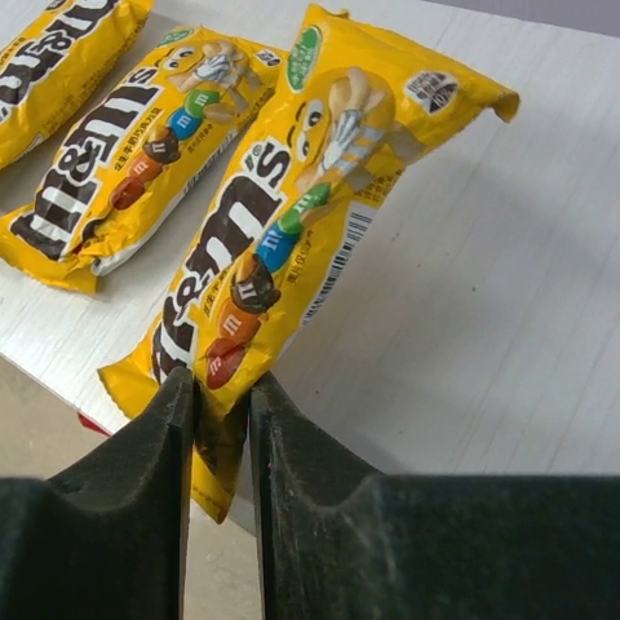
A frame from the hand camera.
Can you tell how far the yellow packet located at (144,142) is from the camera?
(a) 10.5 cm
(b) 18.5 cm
(b)
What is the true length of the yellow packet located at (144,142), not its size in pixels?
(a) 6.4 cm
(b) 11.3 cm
(b)
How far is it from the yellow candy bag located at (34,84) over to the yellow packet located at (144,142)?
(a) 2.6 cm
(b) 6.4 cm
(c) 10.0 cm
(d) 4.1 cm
(b)
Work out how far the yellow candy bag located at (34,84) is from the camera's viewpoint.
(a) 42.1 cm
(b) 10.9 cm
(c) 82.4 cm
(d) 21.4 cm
(d)
